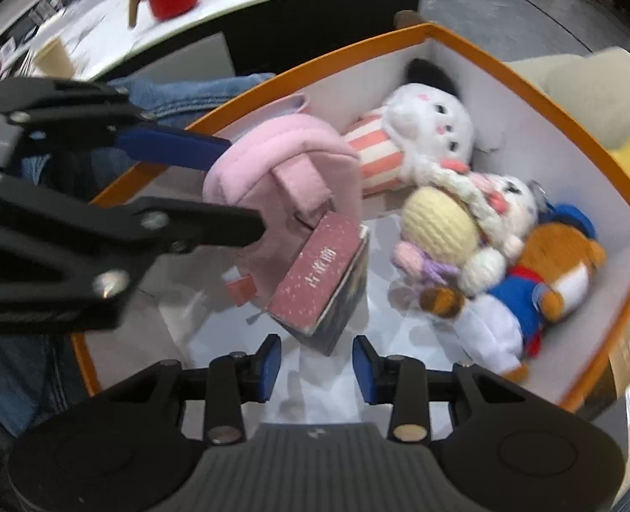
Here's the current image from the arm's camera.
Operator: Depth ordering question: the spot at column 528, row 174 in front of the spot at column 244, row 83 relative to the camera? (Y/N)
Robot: Y
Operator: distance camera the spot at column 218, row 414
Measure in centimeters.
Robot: roughly 6.1 centimeters
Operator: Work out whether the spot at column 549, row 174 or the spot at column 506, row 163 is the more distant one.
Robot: the spot at column 506, row 163
